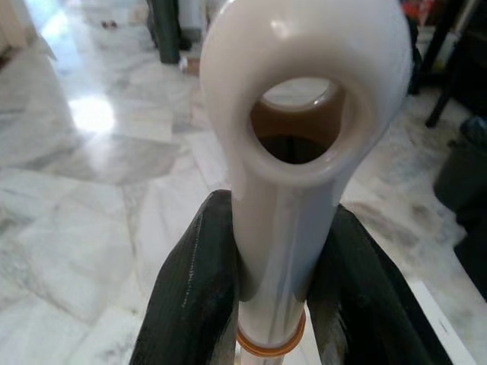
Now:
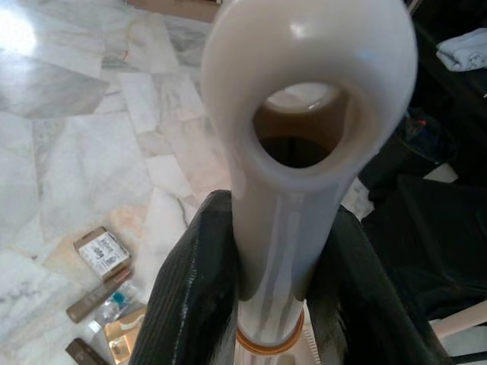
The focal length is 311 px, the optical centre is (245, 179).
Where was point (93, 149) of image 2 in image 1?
[173, 206]
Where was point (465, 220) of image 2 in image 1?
out of view
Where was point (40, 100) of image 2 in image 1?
[126, 169]
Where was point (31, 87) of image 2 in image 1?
[119, 160]
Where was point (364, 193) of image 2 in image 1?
[451, 217]
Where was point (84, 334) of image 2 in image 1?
out of view
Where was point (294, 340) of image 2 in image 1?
on the gripper
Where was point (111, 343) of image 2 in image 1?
out of view
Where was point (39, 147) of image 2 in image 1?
[129, 210]
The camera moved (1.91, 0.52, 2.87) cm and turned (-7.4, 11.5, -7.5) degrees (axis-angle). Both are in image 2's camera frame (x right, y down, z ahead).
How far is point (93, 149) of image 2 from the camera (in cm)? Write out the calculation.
Match in image 1: (173, 206)
Lens distortion: small
With the camera's turn undone = (173, 206) rotated by (7.4, -11.5, 7.5) degrees = (103, 152)
Parallax in x = 103 - 93 = 10 px
Pixels from centre = 103 - 245 = -142 px
Depth = (focal length × move right - pixels from centre × move ahead) / parallax = (311 × 1.91 - (-142) × 2.87) / 10 = (594.01 - (-407.54)) / 10 = 1001.55 / 10 = 100.2 cm
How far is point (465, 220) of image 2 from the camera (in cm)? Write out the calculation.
Match in image 1: out of view, so can't triangulate
Estimated depth ≈ 92.0 cm
